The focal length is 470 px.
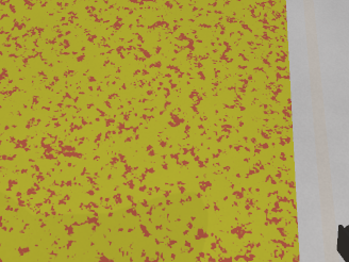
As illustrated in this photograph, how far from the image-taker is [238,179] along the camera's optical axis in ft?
0.511

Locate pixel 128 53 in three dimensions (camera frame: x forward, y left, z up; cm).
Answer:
(17.6, 1.7, 2.9)

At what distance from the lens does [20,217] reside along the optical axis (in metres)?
0.142

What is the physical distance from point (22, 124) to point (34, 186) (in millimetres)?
23

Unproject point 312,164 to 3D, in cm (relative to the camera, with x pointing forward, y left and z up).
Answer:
(16.4, -4.7, -1.1)

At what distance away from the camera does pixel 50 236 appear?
0.462 ft

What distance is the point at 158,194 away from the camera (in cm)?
15.0

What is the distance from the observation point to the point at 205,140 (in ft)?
0.529

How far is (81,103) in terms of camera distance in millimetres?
164

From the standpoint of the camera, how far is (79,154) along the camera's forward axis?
0.506 feet

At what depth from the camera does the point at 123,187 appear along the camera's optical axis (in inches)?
5.92

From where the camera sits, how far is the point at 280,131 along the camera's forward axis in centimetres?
16.6

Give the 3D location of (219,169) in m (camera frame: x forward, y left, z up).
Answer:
(0.157, -0.015, -0.013)
